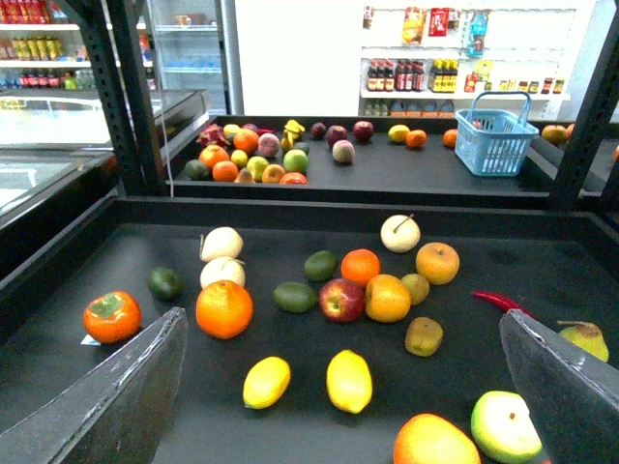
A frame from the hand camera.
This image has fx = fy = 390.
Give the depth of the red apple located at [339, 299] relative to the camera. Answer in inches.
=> around 26.3 in
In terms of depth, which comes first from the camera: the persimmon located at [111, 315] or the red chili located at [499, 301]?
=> the persimmon
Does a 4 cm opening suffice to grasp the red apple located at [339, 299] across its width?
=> nope
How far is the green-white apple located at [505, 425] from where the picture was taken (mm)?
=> around 469 mm
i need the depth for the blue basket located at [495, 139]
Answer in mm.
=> around 1231 mm
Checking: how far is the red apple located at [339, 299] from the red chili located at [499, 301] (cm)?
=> around 31.3 cm
